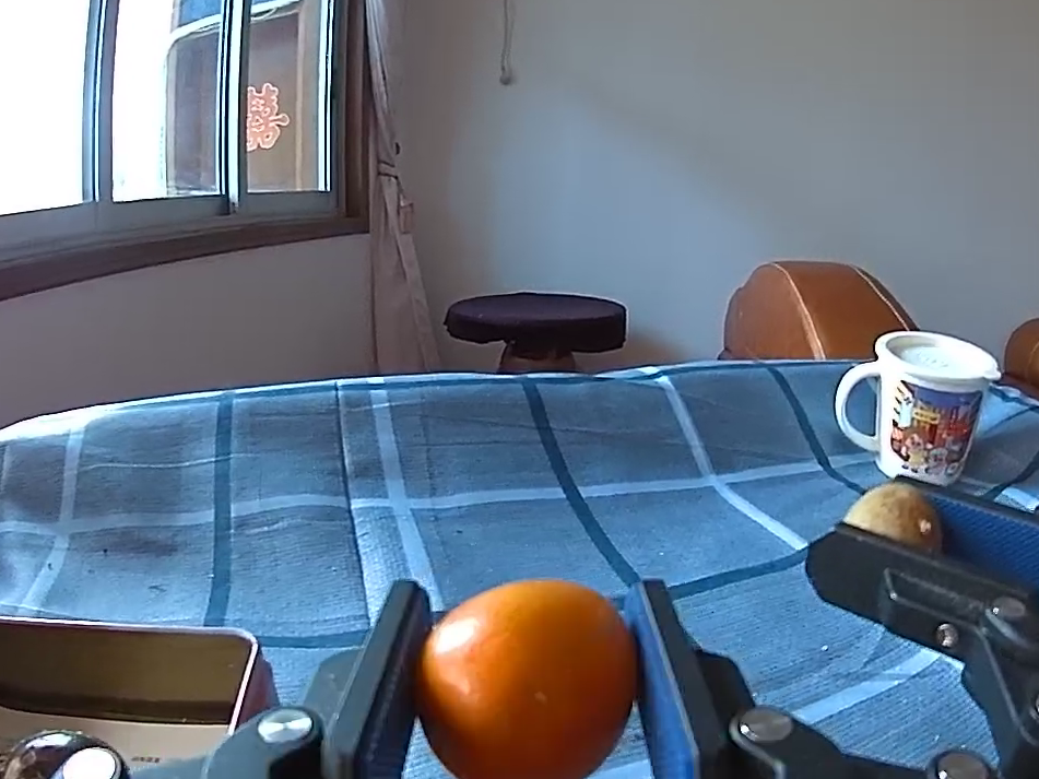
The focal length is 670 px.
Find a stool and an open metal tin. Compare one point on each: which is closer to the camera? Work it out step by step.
Stool: pixel (535, 328), depth ≈ 208.5 cm
Open metal tin: pixel (0, 656), depth ≈ 19.4 cm
Comparison: 19.4 < 208.5
Closer: open metal tin
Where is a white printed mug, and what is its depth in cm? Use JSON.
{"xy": [923, 421], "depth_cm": 41.6}
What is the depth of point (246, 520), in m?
0.35
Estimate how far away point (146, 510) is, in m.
0.34
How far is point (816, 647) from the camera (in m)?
0.27
